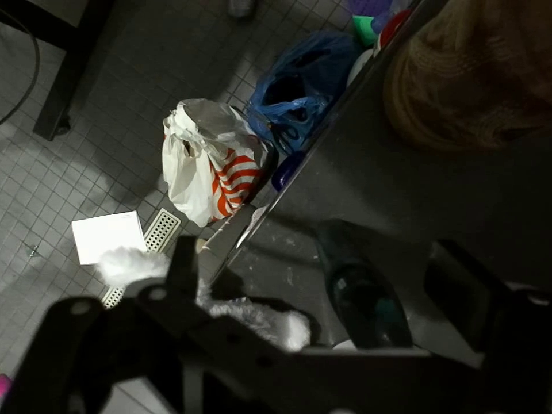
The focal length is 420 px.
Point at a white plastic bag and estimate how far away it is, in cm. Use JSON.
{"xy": [214, 154], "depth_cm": 98.1}
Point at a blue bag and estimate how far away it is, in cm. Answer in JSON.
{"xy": [324, 56], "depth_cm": 92.9}
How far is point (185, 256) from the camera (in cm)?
13.7
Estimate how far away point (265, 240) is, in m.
0.310
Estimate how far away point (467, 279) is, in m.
0.134
